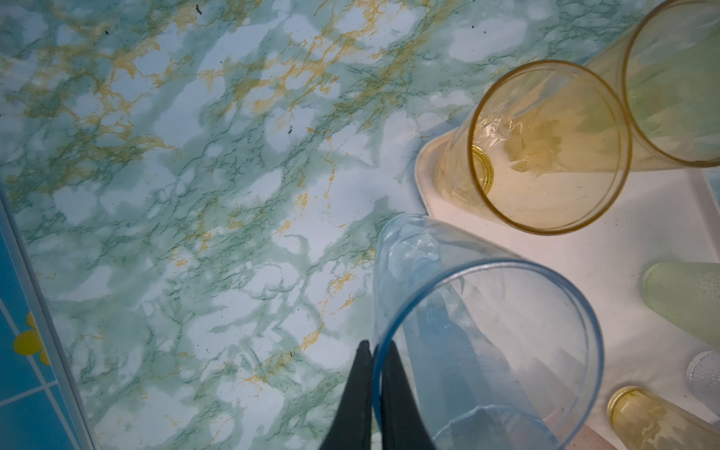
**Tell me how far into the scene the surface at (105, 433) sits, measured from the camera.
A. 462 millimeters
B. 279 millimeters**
B

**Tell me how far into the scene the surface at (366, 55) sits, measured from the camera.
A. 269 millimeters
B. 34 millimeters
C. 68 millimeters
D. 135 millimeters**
A

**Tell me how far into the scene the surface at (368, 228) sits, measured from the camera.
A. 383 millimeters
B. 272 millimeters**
B

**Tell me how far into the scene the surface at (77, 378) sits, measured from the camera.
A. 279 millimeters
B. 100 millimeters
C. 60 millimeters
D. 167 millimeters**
A

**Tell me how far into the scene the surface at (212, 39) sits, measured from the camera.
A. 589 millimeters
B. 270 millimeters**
B

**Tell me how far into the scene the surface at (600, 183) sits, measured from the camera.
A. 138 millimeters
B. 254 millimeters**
A

